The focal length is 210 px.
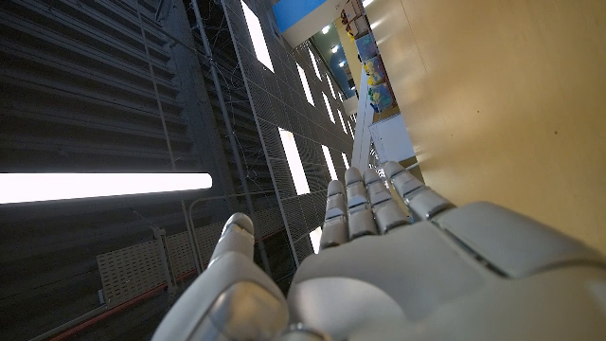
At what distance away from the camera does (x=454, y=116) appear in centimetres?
49.0

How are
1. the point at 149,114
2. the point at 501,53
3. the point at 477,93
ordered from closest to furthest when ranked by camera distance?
the point at 501,53, the point at 477,93, the point at 149,114

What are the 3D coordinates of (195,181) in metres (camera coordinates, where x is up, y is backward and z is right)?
(-0.001, -1.991, -1.030)

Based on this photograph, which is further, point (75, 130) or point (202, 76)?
point (202, 76)

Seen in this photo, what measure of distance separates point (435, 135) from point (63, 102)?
366.1 cm

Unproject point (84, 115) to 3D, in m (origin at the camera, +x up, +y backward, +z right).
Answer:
(0.731, -2.531, -2.642)

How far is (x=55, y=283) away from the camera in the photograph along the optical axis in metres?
1.931

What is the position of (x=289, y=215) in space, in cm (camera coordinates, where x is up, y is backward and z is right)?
(-53.7, -358.8, -25.8)

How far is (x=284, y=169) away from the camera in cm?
385.2

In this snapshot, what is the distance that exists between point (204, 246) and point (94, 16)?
3.353 metres

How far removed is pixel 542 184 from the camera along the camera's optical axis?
0.854 ft

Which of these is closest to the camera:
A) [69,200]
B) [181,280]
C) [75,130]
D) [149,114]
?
[69,200]

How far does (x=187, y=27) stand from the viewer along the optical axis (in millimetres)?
3957

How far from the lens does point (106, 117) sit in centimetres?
273.8

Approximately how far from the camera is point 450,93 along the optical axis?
47.2cm

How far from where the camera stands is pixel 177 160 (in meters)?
3.516

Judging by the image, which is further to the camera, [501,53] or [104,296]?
[104,296]

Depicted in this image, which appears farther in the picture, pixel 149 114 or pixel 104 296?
pixel 149 114

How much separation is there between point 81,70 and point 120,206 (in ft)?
5.387

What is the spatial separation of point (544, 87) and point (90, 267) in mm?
3237

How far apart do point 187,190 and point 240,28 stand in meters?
3.331

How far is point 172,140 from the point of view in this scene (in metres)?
3.511

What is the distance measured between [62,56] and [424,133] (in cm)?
394.4
